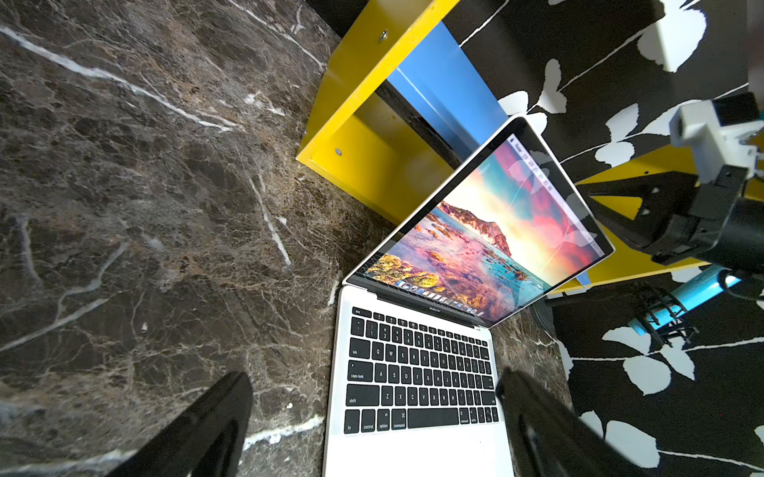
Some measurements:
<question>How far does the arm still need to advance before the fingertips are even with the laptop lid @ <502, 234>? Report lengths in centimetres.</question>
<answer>Close to 17.3 centimetres.</answer>
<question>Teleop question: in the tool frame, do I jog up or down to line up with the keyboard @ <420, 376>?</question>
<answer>It's down.</answer>
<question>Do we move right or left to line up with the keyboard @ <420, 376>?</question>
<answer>Confirmed: right.</answer>
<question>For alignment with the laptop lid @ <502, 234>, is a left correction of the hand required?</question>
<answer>no</answer>
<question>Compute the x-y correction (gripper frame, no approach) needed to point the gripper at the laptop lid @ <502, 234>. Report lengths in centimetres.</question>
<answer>It's 12.7 centimetres right and 3.4 centimetres down.</answer>
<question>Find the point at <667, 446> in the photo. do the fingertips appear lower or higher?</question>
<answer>In the photo, the fingertips appear higher than the point at <667, 446>.</answer>
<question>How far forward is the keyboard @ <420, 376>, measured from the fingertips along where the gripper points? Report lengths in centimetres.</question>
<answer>14.1 centimetres forward.</answer>
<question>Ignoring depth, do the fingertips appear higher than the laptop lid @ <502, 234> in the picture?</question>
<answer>No.</answer>
